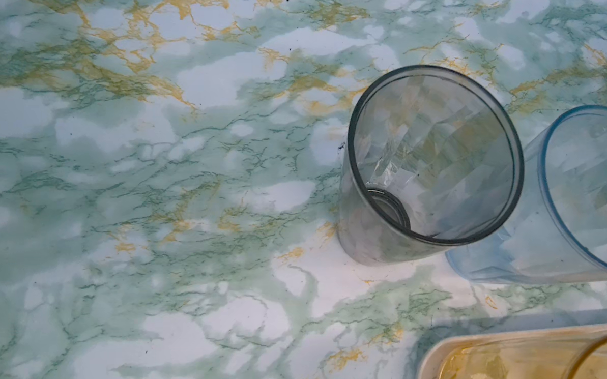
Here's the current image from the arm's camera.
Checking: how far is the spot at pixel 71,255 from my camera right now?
273 millimeters.
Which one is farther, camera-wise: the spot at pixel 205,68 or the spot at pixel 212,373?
The spot at pixel 205,68.
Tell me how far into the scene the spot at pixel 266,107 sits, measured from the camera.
320 millimeters.
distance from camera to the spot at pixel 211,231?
281 millimeters.
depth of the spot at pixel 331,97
326 millimeters.
